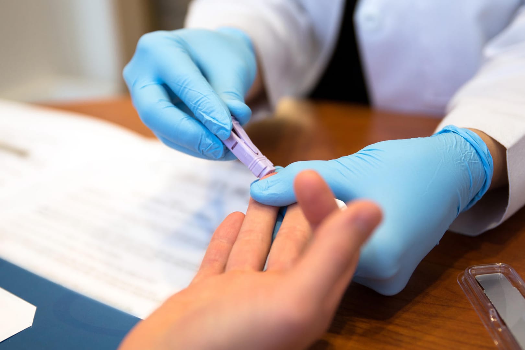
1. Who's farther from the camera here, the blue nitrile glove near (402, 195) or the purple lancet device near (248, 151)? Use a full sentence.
Of the blue nitrile glove near (402, 195) and the purple lancet device near (248, 151), the one with the larger depth is the purple lancet device.
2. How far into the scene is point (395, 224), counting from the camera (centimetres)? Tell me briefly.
Point (395, 224) is at a depth of 26.7 cm.
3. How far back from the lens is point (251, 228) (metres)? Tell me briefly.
The depth of point (251, 228) is 0.280 m.
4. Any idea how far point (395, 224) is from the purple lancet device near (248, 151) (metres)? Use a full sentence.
As the crow flies, point (395, 224) to the purple lancet device near (248, 151) is 0.105 m.
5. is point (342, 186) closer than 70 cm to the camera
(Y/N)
Y
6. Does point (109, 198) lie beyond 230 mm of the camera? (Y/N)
Y
